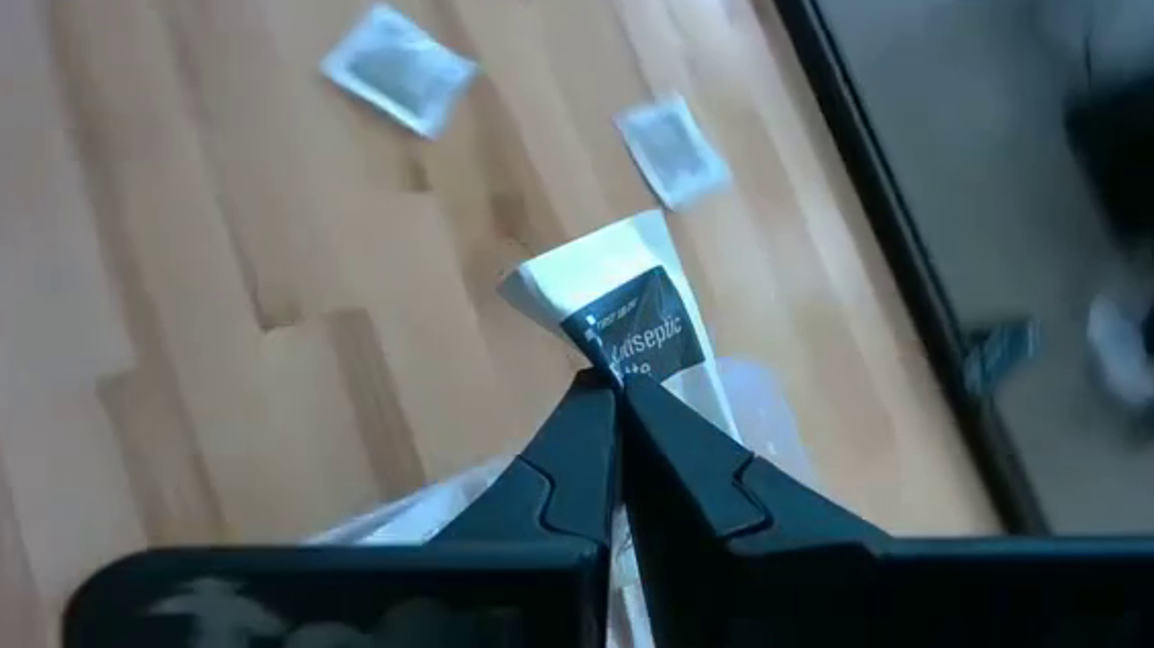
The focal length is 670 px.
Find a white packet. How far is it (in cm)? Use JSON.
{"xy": [390, 64], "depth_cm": 31.4}
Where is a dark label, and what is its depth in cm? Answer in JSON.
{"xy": [635, 333], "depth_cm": 11.3}
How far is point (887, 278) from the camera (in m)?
0.422
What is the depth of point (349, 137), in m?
0.299
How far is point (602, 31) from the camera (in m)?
0.376
